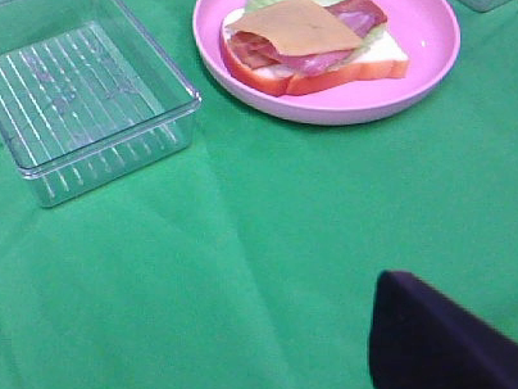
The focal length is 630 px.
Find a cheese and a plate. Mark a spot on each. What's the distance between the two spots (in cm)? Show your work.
Cheese: at (296, 26), depth: about 50.7 cm
Plate: at (425, 27), depth: about 52.9 cm
Offset across the image: about 11.0 cm
Depth offset = 52.9 - 50.7 = 2.2 cm
Total distance = sqrt(offset across the image^2 + depth offset^2) = sqrt(11.0^2 + 2.2^2) = 11.2 cm
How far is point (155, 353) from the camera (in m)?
0.37
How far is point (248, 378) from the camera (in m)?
0.36
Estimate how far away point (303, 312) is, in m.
0.38
